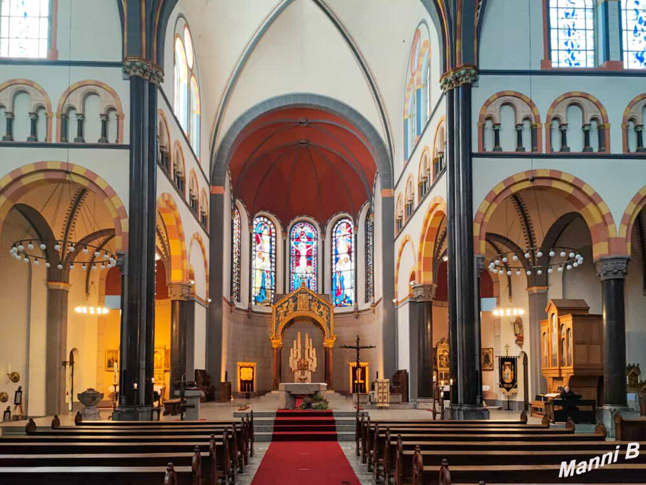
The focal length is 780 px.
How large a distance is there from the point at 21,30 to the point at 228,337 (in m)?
20.5

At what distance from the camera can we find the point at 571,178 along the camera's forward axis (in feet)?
68.2

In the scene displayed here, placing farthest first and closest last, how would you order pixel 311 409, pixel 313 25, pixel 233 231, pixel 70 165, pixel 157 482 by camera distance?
1. pixel 233 231
2. pixel 313 25
3. pixel 311 409
4. pixel 70 165
5. pixel 157 482

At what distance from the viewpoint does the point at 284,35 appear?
103 feet

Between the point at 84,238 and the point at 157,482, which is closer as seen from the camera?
the point at 157,482

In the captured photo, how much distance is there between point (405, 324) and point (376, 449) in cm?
1797

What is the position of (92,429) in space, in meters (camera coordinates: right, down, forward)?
(-4.26, 3.43, 14.30)

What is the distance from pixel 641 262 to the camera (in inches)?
989

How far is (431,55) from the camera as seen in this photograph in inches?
979

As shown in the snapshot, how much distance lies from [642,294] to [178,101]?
54.9 ft

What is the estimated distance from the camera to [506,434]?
1315 centimetres

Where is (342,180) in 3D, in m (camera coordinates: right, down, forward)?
(1.11, -3.52, 43.81)

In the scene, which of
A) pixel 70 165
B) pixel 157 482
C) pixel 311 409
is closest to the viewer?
pixel 157 482

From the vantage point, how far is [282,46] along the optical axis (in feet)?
104

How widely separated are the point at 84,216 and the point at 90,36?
677 centimetres

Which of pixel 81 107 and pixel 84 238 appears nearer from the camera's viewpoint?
pixel 81 107

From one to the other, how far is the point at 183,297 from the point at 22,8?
1146 cm

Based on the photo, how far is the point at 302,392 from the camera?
2694 centimetres

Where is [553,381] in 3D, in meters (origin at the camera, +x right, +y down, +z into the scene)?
(7.27, 4.38, 24.44)

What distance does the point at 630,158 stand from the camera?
20.9m

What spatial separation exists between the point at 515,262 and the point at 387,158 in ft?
24.6

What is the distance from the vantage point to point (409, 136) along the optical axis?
1165 inches

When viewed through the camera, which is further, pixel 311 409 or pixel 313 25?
pixel 313 25
